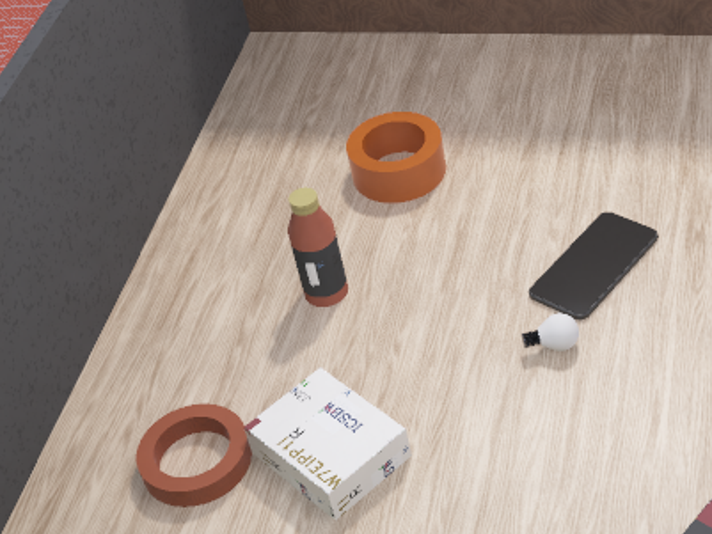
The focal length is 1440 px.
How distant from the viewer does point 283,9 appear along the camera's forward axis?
1965mm

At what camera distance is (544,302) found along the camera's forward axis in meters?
1.52

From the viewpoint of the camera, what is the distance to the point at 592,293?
1.52m

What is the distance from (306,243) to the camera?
1.52 meters

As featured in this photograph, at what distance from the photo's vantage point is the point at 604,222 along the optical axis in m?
1.59

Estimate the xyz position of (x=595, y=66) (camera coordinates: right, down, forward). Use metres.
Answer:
(0.307, -0.257, 1.819)

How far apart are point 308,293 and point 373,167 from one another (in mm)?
184

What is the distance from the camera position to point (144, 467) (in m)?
1.43

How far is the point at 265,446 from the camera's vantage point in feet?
4.60

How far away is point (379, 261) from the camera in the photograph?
162.0cm

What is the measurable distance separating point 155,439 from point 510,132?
0.59 meters

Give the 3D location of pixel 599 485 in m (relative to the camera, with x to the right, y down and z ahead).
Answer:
(0.228, 0.205, 1.345)
